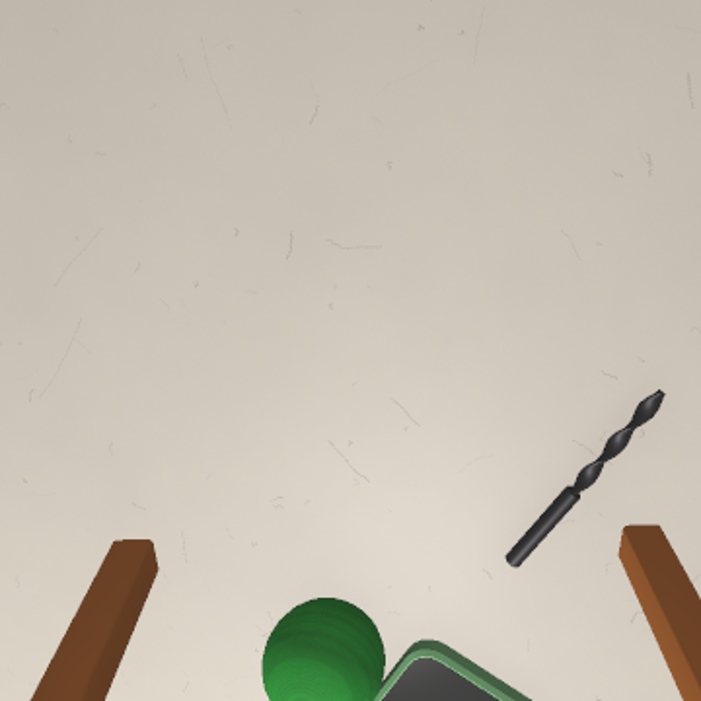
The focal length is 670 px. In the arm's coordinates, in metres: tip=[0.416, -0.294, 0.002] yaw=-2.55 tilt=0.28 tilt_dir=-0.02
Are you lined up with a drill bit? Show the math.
Drill bit: pixel (581, 481)
Where the gripper would land: (442, 420)
Gap right in the picture ≈ 0.043 m
Gap up in the picture ≈ -0.015 m
Picture right, in the arm's axes = (cos(yaw), sin(yaw)) = (cos(-2.55), sin(-2.55)) = (-0.830, -0.558)
Picture up, in the arm's axes = (-sin(yaw), cos(yaw)) = (0.558, -0.830)
Move = gap right × picture right + gap up × picture up = 0.043 × (-0.830, -0.558) + (-0.015) × (0.558, -0.830) = (-0.044, -0.012) m
Target = tip + move = (0.416, -0.294) + (-0.044, -0.012) = (0.372, -0.306) m
Distance to move = √((-0.044)² + (-0.012)²) = 0.046 m
Lined up (within 0.02 m)? 0.046 ≥ 0.02, so no
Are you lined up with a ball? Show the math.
Ball: pixel (324, 655)
Where the gripper would land: (442, 420)
Gap right in the picture ≈ -0.030 m
Gap up in the picture ≈ -0.065 m
Picture right, in the arm's axes = (cos(yaw), sin(yaw)) = (cos(-2.55), sin(-2.55)) = (-0.830, -0.558)
Picture up, in the arm's axes = (-sin(yaw), cos(yaw)) = (0.558, -0.830)
Move = gap right × picture right + gap up × picture up = -0.030 × (-0.830, -0.558) + (-0.065) × (0.558, -0.830) = (-0.011, 0.071) m
Target = tip + move = (0.416, -0.294) + (-0.011, 0.071) = (0.405, -0.223) m
Distance to move = √((-0.011)² + 0.071²) = 0.072 m
Lined up (within 0.02 m)? 0.072 ≥ 0.02, so no
